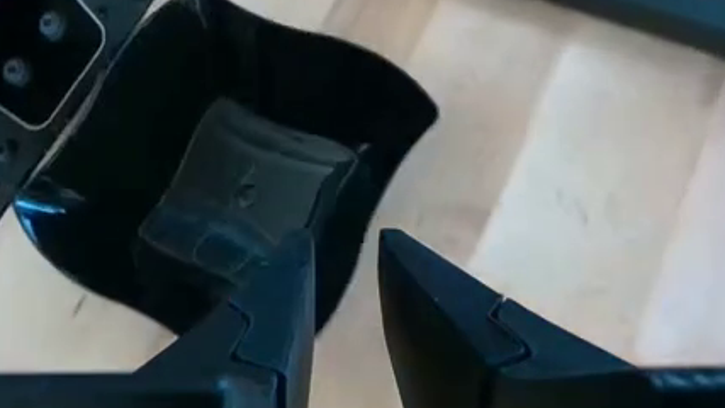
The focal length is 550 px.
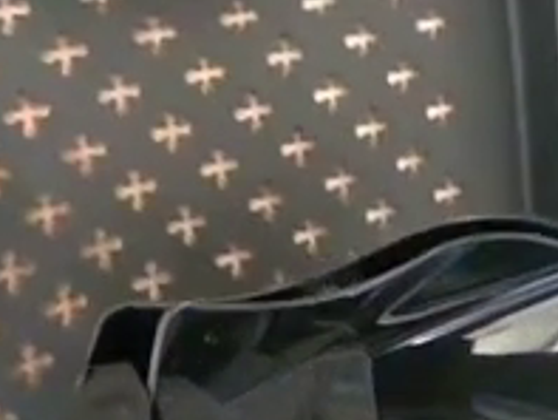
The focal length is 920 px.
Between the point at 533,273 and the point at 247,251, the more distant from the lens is the point at 247,251.
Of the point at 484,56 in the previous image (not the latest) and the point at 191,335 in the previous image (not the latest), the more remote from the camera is the point at 484,56 in the previous image (not the latest).
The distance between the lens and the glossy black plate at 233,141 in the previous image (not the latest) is 173 millimetres.
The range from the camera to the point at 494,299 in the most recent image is 133 millimetres.
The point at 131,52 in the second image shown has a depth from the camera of 151 millimetres.
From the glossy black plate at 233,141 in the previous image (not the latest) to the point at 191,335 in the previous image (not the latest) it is 116 millimetres.
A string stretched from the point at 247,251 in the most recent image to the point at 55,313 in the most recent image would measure 37 millimetres.
